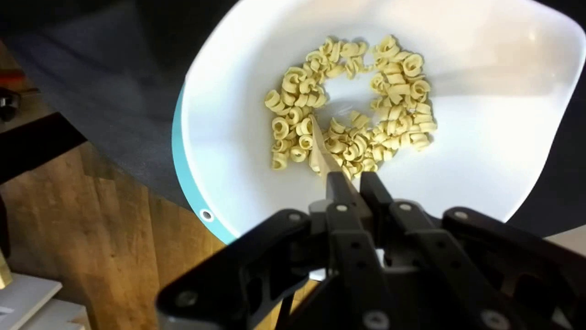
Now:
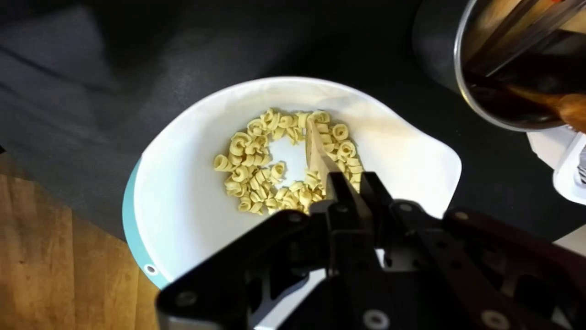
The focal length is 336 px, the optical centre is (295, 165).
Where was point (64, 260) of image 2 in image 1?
[147, 252]
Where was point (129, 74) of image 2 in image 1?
[171, 25]
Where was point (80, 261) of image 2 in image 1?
[161, 252]
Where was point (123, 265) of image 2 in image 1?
[198, 254]
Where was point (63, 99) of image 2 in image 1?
[114, 63]
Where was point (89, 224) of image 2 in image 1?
[165, 217]
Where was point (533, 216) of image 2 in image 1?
out of view
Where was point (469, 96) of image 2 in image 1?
out of view
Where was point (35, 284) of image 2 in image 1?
[126, 276]
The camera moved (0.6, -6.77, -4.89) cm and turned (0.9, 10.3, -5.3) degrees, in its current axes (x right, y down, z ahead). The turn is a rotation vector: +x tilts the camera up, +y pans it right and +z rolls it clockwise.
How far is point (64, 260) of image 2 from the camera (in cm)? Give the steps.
Match in image 1: (147, 252)
Lens distortion: small
Without the rotation = (147, 252) rotated by (-0.9, -10.3, 5.3) degrees = (58, 249)
Disparity in y = 249 - 260 = -11 px
Pixels from centre = 249 - 165 = 84 px
Depth = (focal length · move down - pixels from centre · move ahead) / disparity = (336 · (-6.77) - 84 · (-4.89)) / (-11) = (-2274.72 - (-410.76)) / (-11) = -1863.96 / (-11) = 169.5 cm
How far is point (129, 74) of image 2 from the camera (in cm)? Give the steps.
Match in image 1: (171, 25)
Lens distortion: small
Without the rotation = (171, 25) rotated by (-0.9, -10.3, 5.3) degrees = (113, 5)
Disparity in y = 5 - 74 = -69 px
Pixels from centre = 5 - 165 = -160 px
Depth = (focal length · move down - pixels from centre · move ahead) / disparity = (336 · (-6.77) - (-160) · (-4.89)) / (-69) = (-2274.72 - 782.4) / (-69) = -3057.12 / (-69) = 44.3 cm
